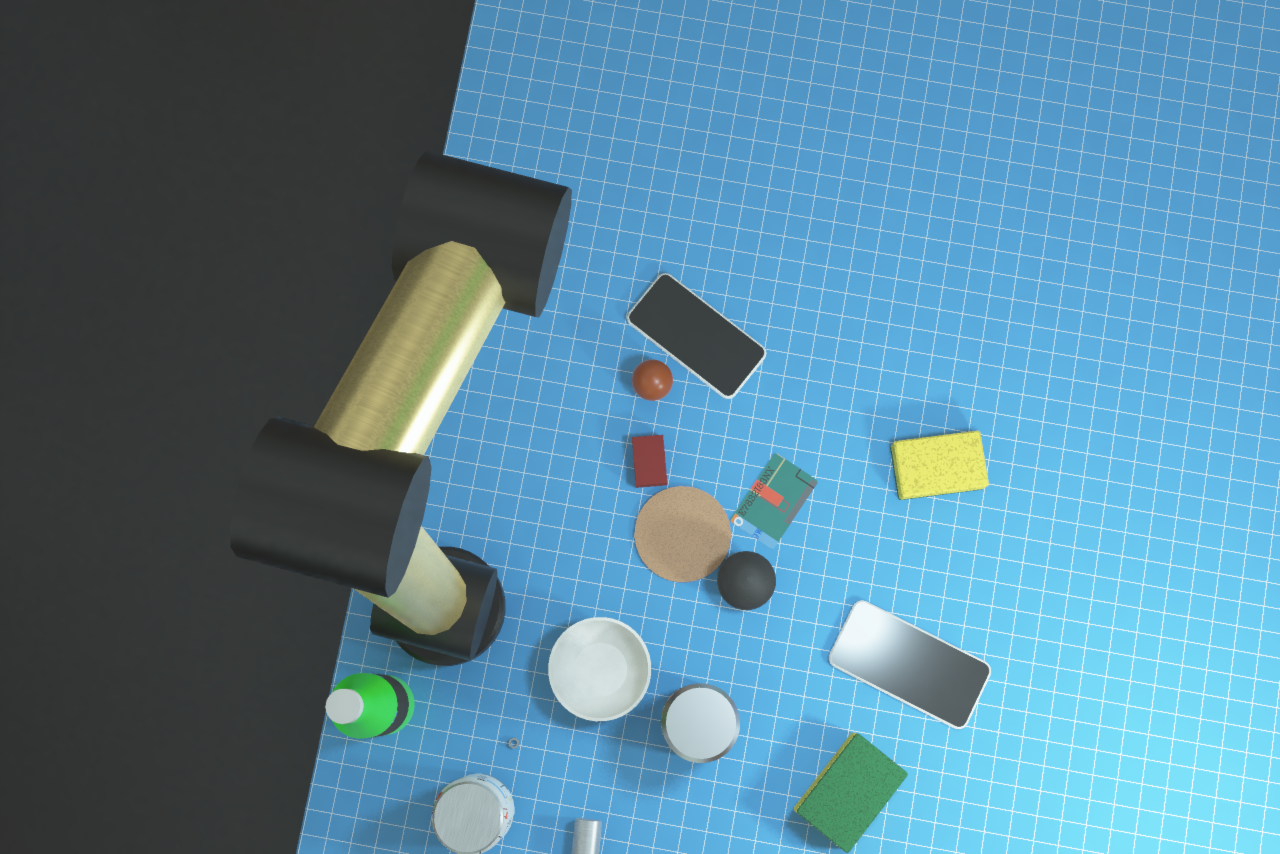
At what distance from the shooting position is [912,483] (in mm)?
1645

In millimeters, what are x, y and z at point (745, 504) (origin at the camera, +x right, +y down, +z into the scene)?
(109, 80, 1671)

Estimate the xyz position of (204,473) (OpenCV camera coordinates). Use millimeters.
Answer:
(-622, 66, 2316)

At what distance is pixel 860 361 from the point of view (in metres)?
1.696

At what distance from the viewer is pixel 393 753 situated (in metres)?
1.631

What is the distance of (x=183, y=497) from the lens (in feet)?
7.581

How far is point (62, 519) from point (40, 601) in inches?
4.67

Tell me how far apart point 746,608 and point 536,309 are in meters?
0.626

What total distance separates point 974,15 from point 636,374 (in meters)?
0.545

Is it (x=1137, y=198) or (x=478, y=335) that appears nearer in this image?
(x=478, y=335)

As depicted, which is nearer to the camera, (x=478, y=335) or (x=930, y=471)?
(x=478, y=335)

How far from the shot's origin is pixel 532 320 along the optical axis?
1.704 meters

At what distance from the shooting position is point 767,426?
1.685m

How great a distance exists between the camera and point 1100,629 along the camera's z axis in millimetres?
1650

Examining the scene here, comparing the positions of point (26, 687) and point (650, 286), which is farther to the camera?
point (26, 687)

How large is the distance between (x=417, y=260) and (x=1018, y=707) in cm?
88.0

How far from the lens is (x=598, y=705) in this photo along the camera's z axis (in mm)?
1627
